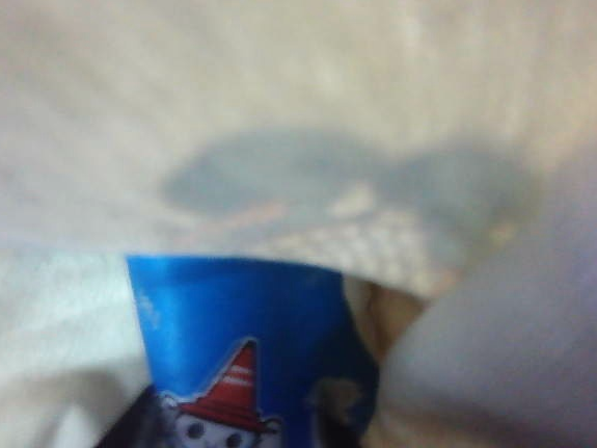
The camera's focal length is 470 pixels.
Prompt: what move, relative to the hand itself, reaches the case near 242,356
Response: right: 0.2 cm, then up: 0.7 cm, then forward: 0.0 cm

